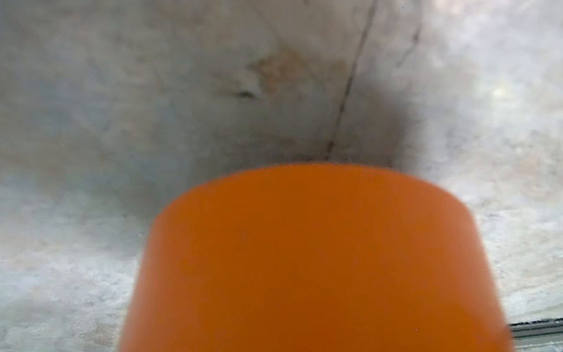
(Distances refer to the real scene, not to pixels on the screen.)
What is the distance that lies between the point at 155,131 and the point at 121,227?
0.039 meters

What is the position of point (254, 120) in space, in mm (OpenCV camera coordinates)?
(-4, -9, 56)

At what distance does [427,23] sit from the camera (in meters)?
0.041

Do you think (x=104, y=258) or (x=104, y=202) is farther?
(x=104, y=258)

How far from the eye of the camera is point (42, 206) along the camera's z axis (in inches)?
3.10

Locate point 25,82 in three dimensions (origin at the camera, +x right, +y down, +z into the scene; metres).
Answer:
(-0.037, -0.013, 0.051)

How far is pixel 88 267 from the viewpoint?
107 mm

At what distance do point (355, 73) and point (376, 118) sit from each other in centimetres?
1.1

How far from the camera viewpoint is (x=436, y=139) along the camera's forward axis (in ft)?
0.193

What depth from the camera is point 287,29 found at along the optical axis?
1.66 inches

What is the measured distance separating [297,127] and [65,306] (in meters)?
0.133

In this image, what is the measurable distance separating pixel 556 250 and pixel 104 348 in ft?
0.798

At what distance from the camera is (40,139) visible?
0.061 meters

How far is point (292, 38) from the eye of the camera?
0.043 meters

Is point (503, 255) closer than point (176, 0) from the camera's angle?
No

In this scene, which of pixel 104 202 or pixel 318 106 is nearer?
pixel 318 106

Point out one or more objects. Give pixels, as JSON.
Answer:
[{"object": "round-topped orange brick", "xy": [321, 296]}]

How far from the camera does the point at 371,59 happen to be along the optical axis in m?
0.046
